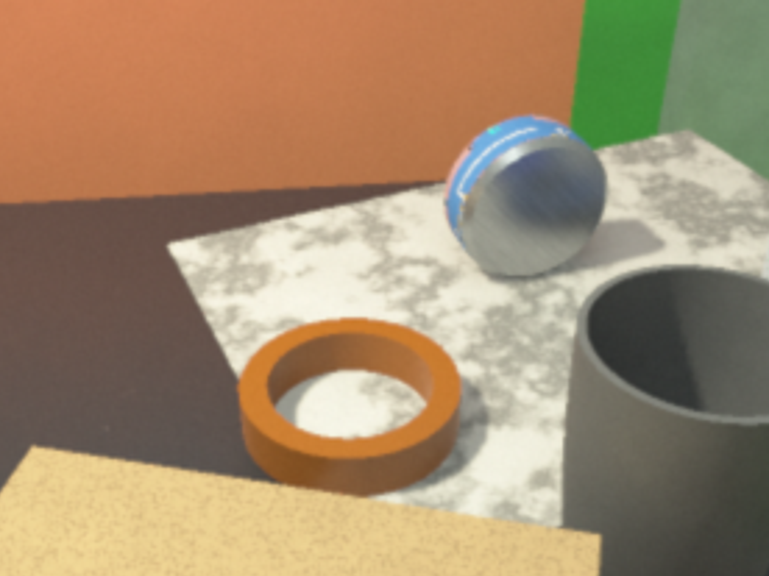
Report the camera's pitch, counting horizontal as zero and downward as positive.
34°
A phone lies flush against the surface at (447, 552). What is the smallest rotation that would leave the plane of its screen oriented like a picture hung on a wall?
90°
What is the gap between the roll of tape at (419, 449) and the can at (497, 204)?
7 centimeters
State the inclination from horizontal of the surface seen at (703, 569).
85°
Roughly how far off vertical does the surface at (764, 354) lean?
1°
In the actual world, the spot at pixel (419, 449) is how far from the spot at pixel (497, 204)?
16 centimeters
